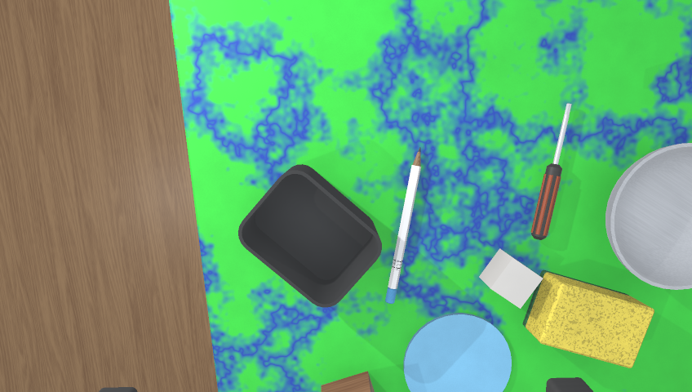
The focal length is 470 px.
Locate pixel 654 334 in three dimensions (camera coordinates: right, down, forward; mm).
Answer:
(294, 132, 450)

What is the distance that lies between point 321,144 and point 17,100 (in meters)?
1.28

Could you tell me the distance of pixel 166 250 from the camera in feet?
4.52

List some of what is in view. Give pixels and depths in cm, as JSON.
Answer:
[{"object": "bin", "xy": [311, 236], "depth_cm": 42.6}, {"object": "block", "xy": [510, 278], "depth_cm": 40.5}, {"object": "bowl", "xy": [654, 217], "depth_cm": 43.0}, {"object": "screwdriver", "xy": [549, 188], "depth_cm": 41.5}, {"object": "pencil", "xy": [404, 229], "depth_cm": 42.2}, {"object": "sponge", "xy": [587, 319], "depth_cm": 40.3}]

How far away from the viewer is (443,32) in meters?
0.41

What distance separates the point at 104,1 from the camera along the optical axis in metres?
1.28

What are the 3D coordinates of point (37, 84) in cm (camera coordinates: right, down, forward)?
(-85.6, -30.9, 130.6)

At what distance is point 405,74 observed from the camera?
41.2 cm

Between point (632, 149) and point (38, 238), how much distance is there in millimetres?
1492

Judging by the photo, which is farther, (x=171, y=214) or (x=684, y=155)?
(x=171, y=214)

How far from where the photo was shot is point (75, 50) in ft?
4.25

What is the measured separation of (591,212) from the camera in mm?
432

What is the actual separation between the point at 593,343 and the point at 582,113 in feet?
0.66

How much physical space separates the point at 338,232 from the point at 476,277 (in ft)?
0.45

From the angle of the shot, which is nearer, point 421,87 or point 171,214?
point 421,87

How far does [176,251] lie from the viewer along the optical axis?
1.38m

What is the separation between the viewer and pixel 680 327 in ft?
1.48
